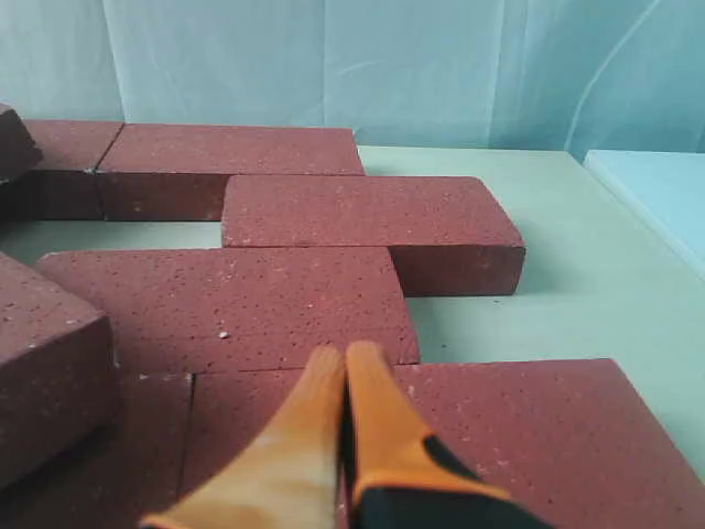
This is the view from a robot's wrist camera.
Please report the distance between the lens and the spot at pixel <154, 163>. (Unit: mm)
493 millimeters
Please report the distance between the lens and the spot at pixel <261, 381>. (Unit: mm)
285 millimeters
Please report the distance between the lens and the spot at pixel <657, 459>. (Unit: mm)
260 millimeters
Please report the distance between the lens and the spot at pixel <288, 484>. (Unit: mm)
67 millimeters
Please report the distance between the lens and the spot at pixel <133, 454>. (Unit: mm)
244 millimeters
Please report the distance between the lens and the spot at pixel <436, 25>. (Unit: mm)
651 millimeters
